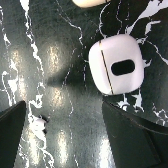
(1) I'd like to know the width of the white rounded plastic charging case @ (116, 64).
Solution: 1.7 inches
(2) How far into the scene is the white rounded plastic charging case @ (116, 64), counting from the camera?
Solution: 4.6 inches
